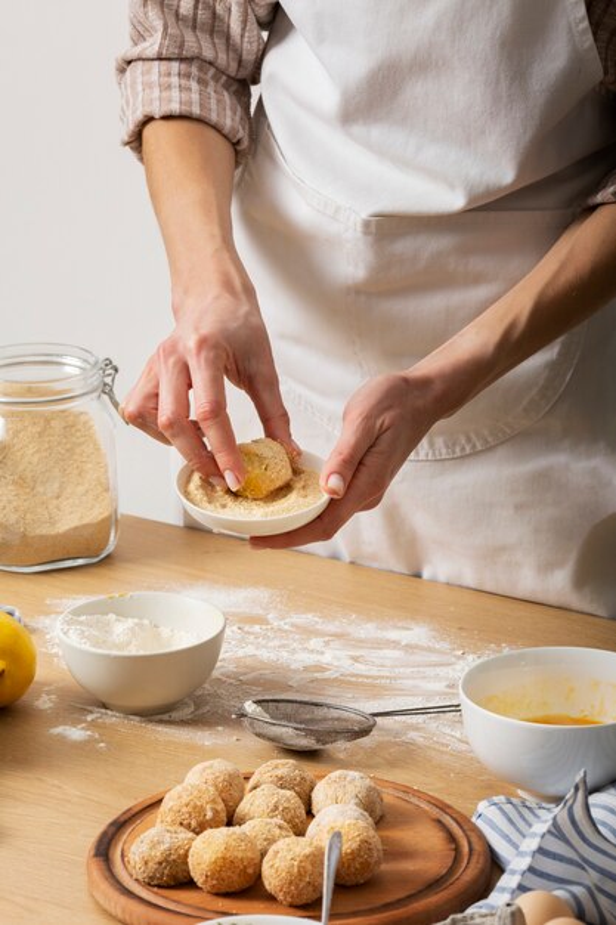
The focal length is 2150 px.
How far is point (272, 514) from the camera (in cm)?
161.3
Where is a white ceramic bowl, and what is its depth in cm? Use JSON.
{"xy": [152, 667], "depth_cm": 153.4}
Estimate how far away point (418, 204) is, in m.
1.796
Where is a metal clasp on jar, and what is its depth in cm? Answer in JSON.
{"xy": [110, 383], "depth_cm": 195.8}
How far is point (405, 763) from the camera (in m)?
1.500
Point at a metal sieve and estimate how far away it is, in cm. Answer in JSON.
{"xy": [319, 721], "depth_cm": 151.4}
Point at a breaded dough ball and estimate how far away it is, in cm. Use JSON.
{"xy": [272, 807], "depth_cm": 136.0}
